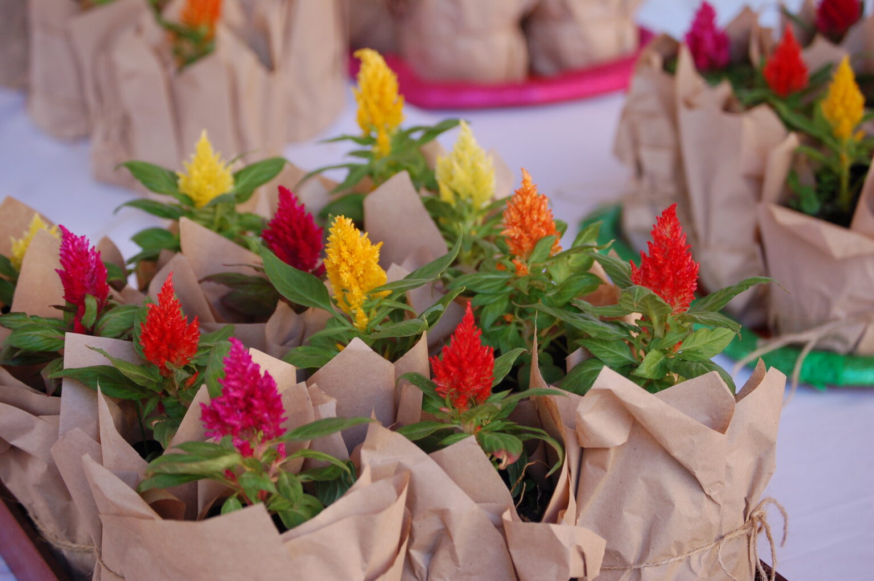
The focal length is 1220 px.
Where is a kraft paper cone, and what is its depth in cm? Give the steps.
Pixel: (679, 469)
Edge pixels: (598, 577), (759, 362)
Size in the image = √((759 - 598)² + (577 - 362)²) = 269 px
True size ≈ 16.8 cm
Depth = focal length · true size / size in the image = 1220 · 16.8 / 269 = 76.2 cm
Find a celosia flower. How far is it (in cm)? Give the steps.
Pixel: (244, 404)
Edge pixels: (236, 339), (251, 455)
Size in the image = √((251 - 236)² + (455 - 339)²) = 117 px
True size ≈ 6.6 cm
Depth = focal length · true size / size in the image = 1220 · 6.6 / 117 = 68.8 cm
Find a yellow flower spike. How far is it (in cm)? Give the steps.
Pixel: (352, 268)
Edge pixels: (343, 215), (363, 329)
Size in the image = √((363 - 343)² + (329 - 215)²) = 116 px
True size ≈ 7.5 cm
Depth = focal length · true size / size in the image = 1220 · 7.5 / 116 = 78.9 cm
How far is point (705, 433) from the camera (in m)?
0.746
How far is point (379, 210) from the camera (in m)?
0.997
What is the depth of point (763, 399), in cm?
76.7
